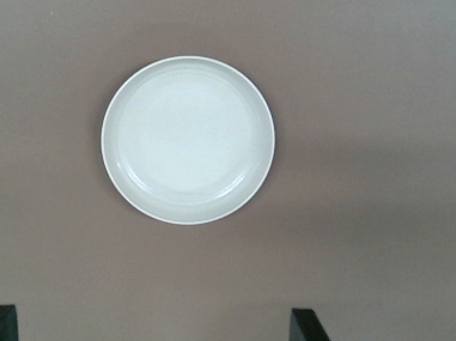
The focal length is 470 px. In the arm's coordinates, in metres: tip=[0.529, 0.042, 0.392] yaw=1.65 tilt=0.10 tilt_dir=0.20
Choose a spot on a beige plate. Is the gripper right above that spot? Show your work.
Beige plate: at (189, 139)
Spot straight below the gripper: (171, 128)
Gap right in the image ≈ 0.021 m
Gap up in the image ≈ -0.014 m
Image right, in the arm's axes = (cos(yaw), sin(yaw)) = (cos(1.65), sin(1.65)) = (-0.079, 0.997)
Image up, in the arm's axes = (-sin(yaw), cos(yaw)) = (-0.997, -0.079)
Move = gap right × image right + gap up × image up = 0.021 × (-0.079, 0.997) + (-0.014) × (-0.997, -0.079) = (0.012, 0.022) m
Goal = tip + move = (0.529, 0.042) + (0.012, 0.022) = (0.541, 0.064) m
Distance to move = √(0.012² + 0.022²) = 0.025 m
Lined up (within 0.02 m)? 0.025 ≥ 0.02, so no
